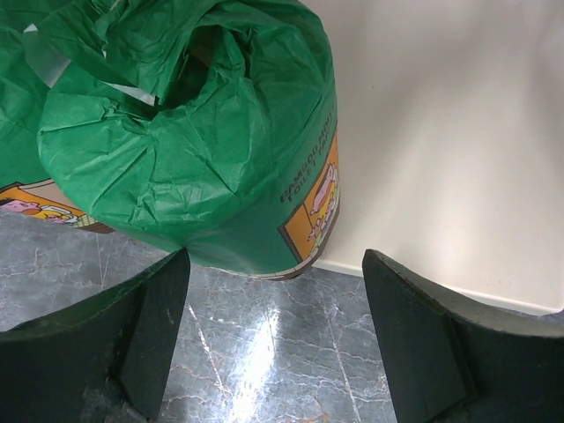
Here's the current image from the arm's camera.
- How far off is the surface at (91, 285) from the surface at (173, 141)? Tell me briefly.
- ~0.207 m
- am i right that the surface at (494, 301) is further from camera than the surface at (91, 285)
- No
- What's the distance to the surface at (182, 380) from the camera position? Answer in a sentence.
- It's about 0.227 m away.
- Can you tell how far the surface at (47, 281) is from the camera? Tell me briefly.
- Looks like 0.276 m.
